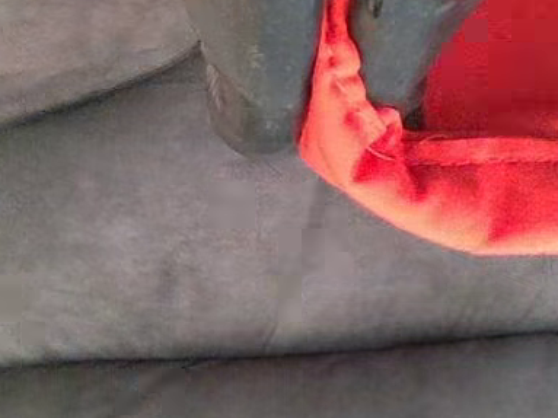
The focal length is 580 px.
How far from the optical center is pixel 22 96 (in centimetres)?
45.8

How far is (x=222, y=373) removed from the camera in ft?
1.54

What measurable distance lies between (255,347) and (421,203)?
44.0 centimetres

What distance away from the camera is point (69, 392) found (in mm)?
440

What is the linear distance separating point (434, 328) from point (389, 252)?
0.289 ft

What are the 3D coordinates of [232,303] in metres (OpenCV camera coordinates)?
(-0.037, 0.077, 0.482)

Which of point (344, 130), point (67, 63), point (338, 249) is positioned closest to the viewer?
point (344, 130)

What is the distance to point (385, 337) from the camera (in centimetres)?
52.9

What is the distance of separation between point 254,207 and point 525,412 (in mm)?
305

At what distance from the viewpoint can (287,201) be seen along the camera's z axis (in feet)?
1.61

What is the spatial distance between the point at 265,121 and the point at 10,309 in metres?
0.43

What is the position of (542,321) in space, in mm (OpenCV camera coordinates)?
(269, 114, 583)

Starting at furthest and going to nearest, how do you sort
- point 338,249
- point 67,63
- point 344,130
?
point 338,249, point 67,63, point 344,130

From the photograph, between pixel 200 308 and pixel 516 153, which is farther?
pixel 200 308

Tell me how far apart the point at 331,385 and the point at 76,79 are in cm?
32.2

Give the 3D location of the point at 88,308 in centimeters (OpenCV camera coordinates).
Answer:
(-14.5, 7.5, 45.3)

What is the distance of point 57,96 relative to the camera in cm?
46.7

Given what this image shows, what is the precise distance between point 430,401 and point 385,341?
6.2 cm

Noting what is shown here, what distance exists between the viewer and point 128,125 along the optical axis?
463 millimetres

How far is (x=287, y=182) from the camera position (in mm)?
492

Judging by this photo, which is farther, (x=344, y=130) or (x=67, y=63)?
(x=67, y=63)

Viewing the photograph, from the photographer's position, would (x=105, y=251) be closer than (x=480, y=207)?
No

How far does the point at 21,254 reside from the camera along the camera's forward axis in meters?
0.44
